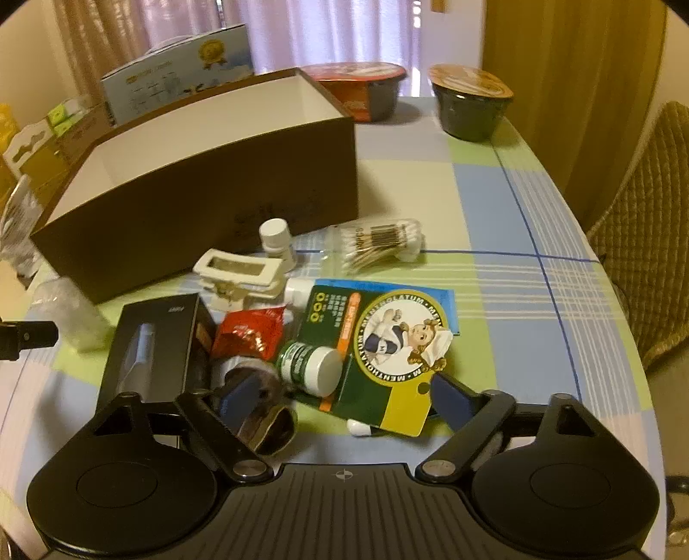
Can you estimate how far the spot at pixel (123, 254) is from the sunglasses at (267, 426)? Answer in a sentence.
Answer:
The distance from the sunglasses at (267, 426) to the spot at pixel (123, 254) is 0.23 metres.
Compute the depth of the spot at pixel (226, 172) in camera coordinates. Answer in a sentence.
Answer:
The distance between the lens and the spot at pixel (226, 172) is 0.24 metres.
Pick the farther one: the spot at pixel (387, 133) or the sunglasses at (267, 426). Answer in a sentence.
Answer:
Measured from the camera, the farther of the spot at pixel (387, 133) and the sunglasses at (267, 426) is the spot at pixel (387, 133).
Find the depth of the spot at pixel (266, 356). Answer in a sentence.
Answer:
The camera depth at the spot at pixel (266, 356) is 0.23 metres.
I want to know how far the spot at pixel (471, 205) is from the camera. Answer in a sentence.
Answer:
Along the camera's viewing axis, the spot at pixel (471, 205) is 0.34 metres out.
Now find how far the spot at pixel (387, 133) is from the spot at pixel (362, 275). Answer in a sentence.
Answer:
The spot at pixel (362, 275) and the spot at pixel (387, 133) sit about 0.29 metres from each other.
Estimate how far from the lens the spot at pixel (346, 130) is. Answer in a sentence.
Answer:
From the lens, the spot at pixel (346, 130) is about 0.25 metres away.
